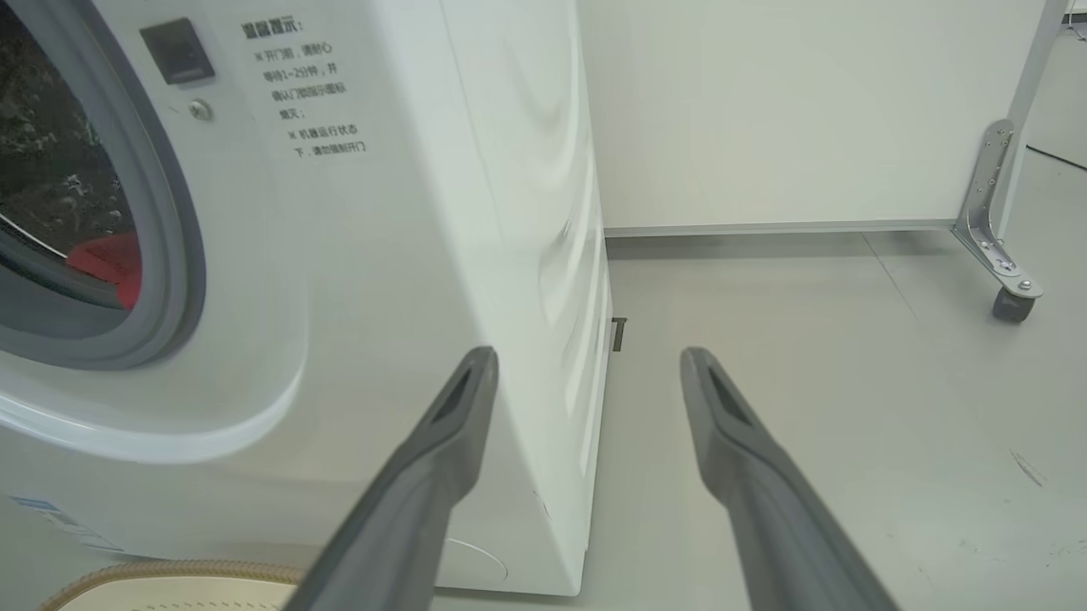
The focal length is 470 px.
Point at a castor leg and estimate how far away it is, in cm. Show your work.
Location: (1009, 278)
Edge pixels: (979, 148), (1007, 321)
Size in pixels = sqrt((1007 - 979)^2 + (321 - 148)^2) = 175 px
Real size ≈ 24.6 cm
Distance = focal length * real size / size in pixels = 470 * 24.6 / 175 = 66.1 cm
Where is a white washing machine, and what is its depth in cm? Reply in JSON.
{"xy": [419, 261], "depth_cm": 19.2}
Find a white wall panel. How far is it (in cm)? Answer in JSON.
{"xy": [771, 100], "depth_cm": 64.2}
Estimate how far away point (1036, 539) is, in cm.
39.9
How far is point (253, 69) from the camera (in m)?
0.151
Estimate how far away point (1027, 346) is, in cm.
57.9
